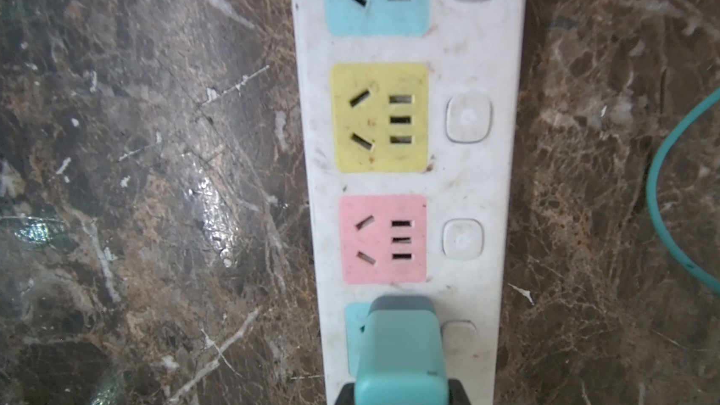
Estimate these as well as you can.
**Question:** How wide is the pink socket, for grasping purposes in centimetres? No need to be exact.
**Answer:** 3

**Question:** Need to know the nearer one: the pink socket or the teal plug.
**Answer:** teal plug

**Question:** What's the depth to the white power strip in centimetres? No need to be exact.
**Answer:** 11

